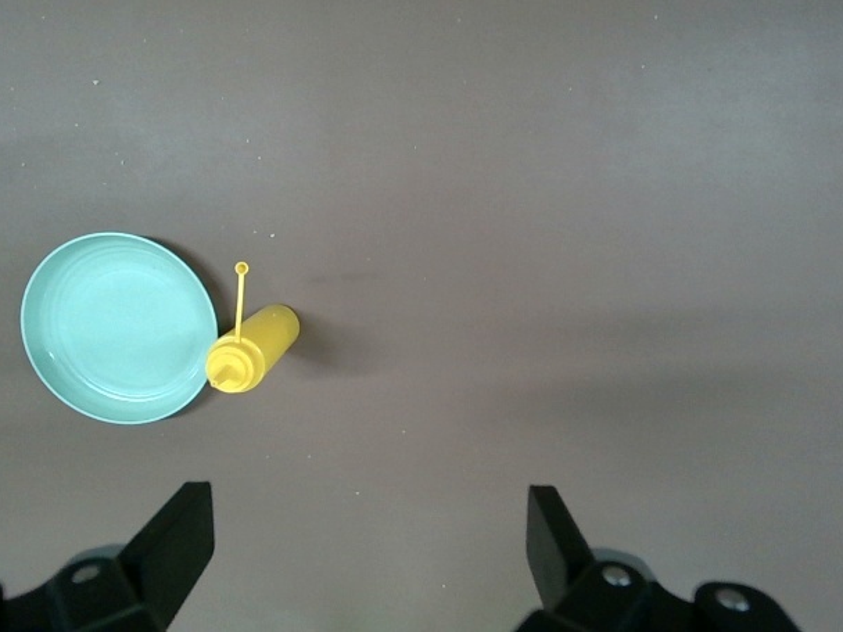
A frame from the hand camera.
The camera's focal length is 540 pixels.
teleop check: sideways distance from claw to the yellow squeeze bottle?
left by 115 mm

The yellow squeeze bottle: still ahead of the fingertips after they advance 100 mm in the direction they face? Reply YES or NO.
YES

